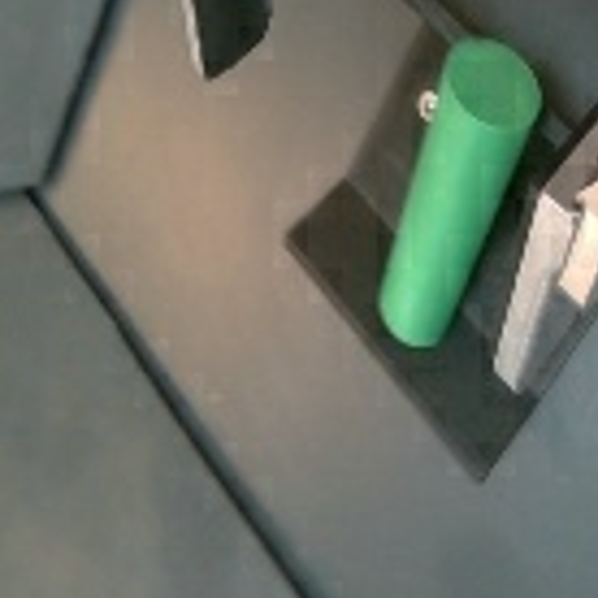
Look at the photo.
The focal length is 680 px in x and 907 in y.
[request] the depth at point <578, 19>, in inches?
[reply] 10.8 in
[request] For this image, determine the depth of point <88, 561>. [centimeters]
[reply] 36.7 cm
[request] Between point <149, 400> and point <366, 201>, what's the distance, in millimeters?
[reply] 163 mm
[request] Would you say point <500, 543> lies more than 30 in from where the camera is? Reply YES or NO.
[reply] NO
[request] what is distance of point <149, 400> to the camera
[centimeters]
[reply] 39.9 cm
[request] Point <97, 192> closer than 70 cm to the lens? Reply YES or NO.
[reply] YES
